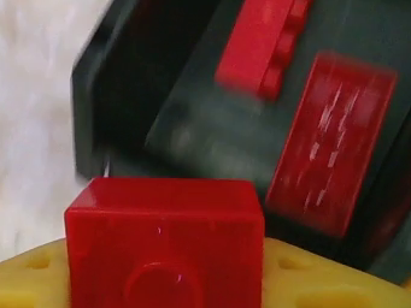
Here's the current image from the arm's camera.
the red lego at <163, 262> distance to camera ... 7cm
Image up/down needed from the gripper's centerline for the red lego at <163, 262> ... up
